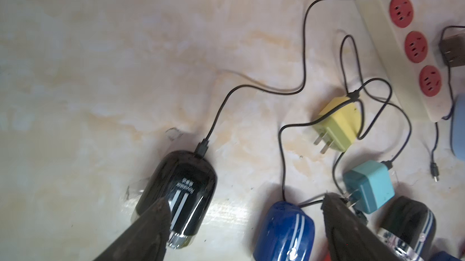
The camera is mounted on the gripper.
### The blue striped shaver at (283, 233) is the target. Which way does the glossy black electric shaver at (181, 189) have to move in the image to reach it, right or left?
Right.

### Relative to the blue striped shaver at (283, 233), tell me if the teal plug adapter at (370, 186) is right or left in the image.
Right.

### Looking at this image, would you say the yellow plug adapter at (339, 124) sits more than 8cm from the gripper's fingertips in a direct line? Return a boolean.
True

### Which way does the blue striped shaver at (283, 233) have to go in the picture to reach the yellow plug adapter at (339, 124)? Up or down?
Up.

